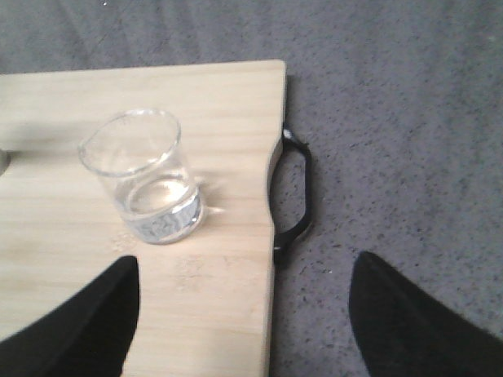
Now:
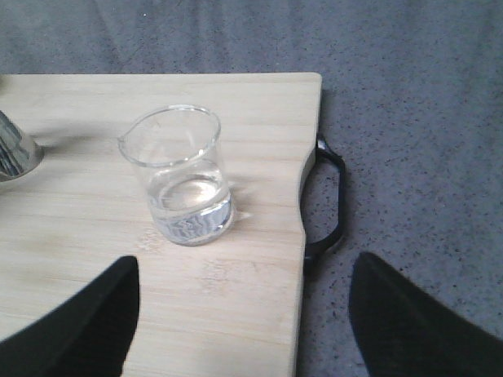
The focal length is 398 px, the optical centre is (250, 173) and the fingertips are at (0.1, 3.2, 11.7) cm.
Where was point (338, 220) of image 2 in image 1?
[306, 208]
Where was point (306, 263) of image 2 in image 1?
[276, 254]
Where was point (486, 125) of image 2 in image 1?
[445, 104]
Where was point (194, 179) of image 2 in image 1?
[161, 179]
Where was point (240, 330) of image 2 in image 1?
[215, 323]
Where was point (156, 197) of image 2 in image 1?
[123, 202]
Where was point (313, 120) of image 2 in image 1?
[278, 109]
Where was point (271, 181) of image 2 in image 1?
[238, 174]
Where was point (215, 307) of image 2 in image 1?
[189, 303]
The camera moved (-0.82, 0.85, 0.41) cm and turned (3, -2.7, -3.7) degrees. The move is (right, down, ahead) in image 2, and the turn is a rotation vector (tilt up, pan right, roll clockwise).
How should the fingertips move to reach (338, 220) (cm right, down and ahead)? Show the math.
Same point in image 1: (306, 208)
Lens distortion: small
Without the rotation = (306, 208) rotated by (-3, 2.7, 3.7) degrees = (323, 234)
Parallax in x = 323 - 338 = -15 px
Pixels from centre = 323 - 250 = 73 px
Depth = (focal length · move right - pixels from centre · move ahead) / parallax = (398 · (-0.82) - 73 · 0.41) / (-15) = (-326.36 - 29.93) / (-15) = -356.29 / (-15) = 23.8 cm
Right of the camera = (x - centre x) · depth / focal length = (338 - 250) · 23.8 / 398 = 5.3 cm
Down from the camera = (y - centre y) · depth / focal length = (220 - 173) · 23.8 / 398 = 2.8 cm
Offset = (right, down, depth) - fingertips = (5.3, 2.8, 23.8) - (0.1, 3.2, 11.7) = (5.2, -0.4, 12.1) cm
Between the fingers? no
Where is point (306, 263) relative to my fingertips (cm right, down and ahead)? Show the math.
Same point in image 1: (276, 254)
Lens distortion: small
Without the rotation = (276, 254) rotated by (-3, 2.7, 3.7) degrees = (289, 278)
Parallax in x = 289 - 306 = -17 px
Pixels from centre = 289 - 250 = 39 px
Depth = (focal length · move right - pixels from centre · move ahead) / parallax = (398 · (-0.82) - 39 · 0.41) / (-17) = (-326.36 - 15.99) / (-17) = -342.35 / (-17) = 20.1 cm
Right of the camera = (x - centre x) · depth / focal length = (306 - 250) · 20.1 / 398 = 2.8 cm
Down from the camera = (y - centre y) · depth / focal length = (263 - 173) · 20.1 / 398 = 4.5 cm
Offset = (right, down, depth) - fingertips = (2.8, 4.5, 20.1) - (0.1, 3.2, 11.7) = (2.7, 1.3, 8.4) cm
Between the fingers? no
